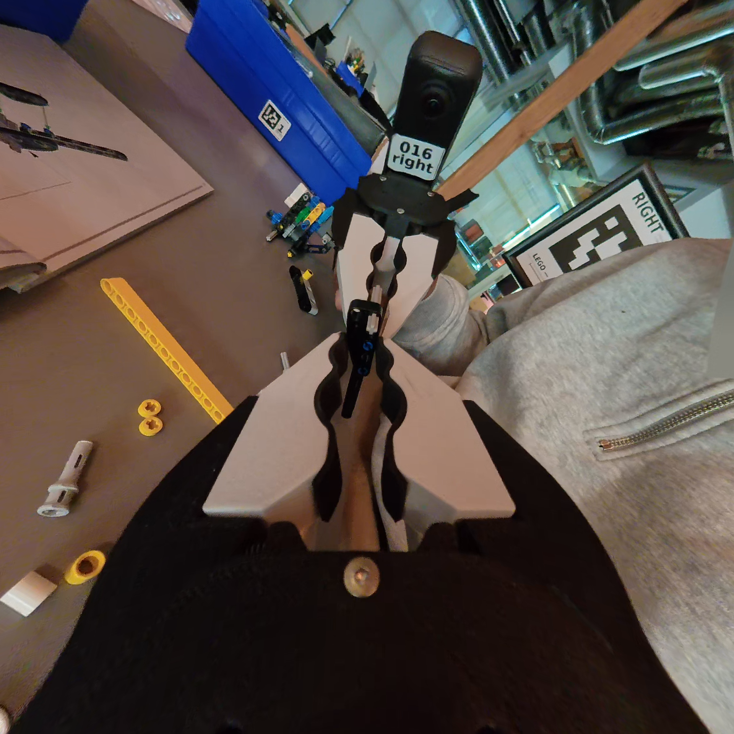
Calculate the distance from the spot at (415, 269) to the spot at (175, 258).
A. 0.154 m
B. 0.094 m

A.

Depth estimate for the spot at (399, 166), please.
A. 0.379 m
B. 0.597 m
C. 0.241 m

C.

How far away from the viewer does the spot at (415, 109) sit?
A. 0.197 m
B. 0.097 m

A.

